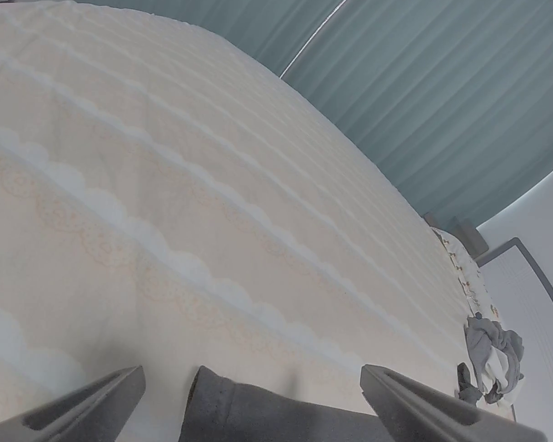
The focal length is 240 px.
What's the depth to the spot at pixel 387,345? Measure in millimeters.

around 211 mm

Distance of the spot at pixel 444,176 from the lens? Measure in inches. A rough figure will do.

around 52 in

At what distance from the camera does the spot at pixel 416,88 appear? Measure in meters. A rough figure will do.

around 1.11 m

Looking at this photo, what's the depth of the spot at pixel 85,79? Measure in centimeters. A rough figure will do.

around 17 cm

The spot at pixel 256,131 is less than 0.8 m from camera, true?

yes

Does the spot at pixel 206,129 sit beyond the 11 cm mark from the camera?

yes

